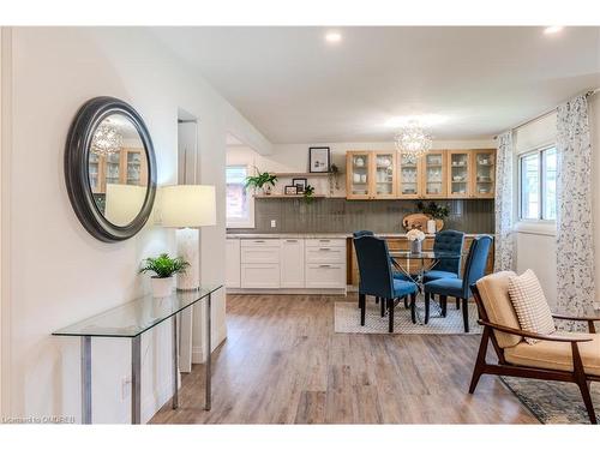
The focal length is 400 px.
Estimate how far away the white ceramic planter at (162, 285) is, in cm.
238.1
